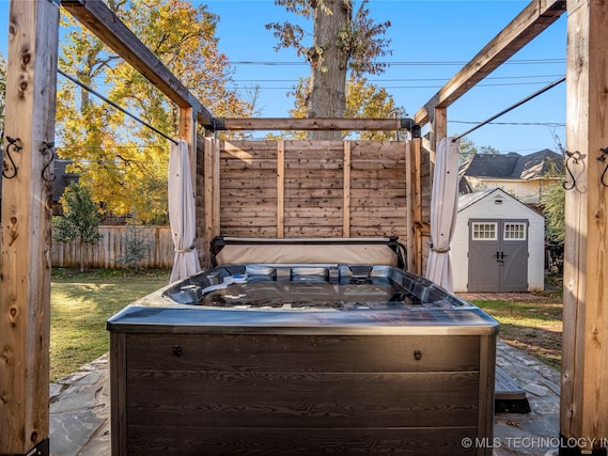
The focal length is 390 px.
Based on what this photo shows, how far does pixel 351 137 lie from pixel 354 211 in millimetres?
7737

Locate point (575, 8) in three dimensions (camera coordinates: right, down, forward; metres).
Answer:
(1.27, -1.03, 1.79)

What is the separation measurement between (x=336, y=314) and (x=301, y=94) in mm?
7964

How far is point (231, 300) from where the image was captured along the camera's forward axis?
10.4 ft

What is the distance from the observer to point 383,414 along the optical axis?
1647mm

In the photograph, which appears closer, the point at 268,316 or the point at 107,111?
the point at 268,316

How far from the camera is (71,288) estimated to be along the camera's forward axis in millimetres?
7032

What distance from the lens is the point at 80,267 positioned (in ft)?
31.5

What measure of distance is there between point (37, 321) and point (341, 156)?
3432mm

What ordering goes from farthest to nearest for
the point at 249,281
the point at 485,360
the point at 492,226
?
the point at 492,226, the point at 249,281, the point at 485,360

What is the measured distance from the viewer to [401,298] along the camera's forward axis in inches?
128

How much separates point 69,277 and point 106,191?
2035 mm

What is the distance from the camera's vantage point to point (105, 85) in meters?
9.34

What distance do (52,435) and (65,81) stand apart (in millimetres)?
9345

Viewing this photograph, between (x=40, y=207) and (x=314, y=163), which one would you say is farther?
(x=314, y=163)

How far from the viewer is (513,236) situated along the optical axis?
23.8ft

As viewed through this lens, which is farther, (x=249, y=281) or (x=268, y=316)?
(x=249, y=281)

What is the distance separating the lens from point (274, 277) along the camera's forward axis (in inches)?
159

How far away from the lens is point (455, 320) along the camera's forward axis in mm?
1682

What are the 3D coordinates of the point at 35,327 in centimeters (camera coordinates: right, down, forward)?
(-114, 42, 169)

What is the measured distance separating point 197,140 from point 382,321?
10.5ft

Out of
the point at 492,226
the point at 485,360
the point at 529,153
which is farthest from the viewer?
the point at 529,153

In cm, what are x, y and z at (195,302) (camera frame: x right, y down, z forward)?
(-74, 51, 269)
